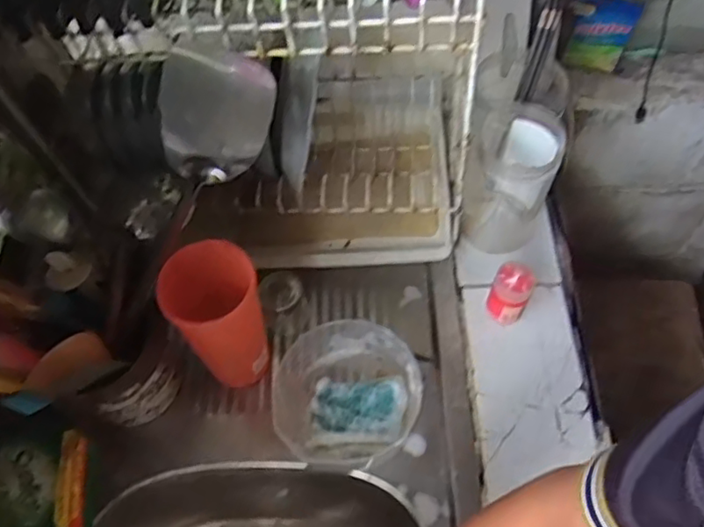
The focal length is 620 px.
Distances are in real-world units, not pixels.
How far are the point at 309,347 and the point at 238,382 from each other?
0.087 m

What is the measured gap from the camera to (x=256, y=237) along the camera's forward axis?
0.734m

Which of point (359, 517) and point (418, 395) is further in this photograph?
point (359, 517)

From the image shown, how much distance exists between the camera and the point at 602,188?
1.073 metres

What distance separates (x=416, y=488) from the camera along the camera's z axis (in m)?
0.634

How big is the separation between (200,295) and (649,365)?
78.6 cm

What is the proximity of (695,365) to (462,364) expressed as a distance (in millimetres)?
567

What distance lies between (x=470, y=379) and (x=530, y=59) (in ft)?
1.279

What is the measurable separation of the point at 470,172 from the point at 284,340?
0.297m

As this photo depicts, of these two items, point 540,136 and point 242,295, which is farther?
point 540,136

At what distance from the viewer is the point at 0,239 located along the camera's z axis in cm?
76.4

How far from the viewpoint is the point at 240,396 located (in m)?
0.694

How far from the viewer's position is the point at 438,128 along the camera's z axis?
820 mm

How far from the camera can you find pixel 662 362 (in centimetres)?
103.4

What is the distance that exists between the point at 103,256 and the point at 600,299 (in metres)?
0.814

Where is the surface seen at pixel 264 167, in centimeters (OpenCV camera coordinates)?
(-9.4, -10.4, 66.3)

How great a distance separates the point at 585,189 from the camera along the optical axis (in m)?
1.071

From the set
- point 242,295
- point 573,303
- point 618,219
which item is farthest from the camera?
point 618,219

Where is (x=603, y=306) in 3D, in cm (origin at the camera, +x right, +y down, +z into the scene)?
(42.8, 7.3, 105.9)

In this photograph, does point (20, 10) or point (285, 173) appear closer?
point (20, 10)

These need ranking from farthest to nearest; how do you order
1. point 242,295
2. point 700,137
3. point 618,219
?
point 618,219 → point 700,137 → point 242,295

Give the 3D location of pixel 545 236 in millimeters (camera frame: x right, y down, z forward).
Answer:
(236, -33, 756)

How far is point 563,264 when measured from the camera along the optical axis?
2.457 ft
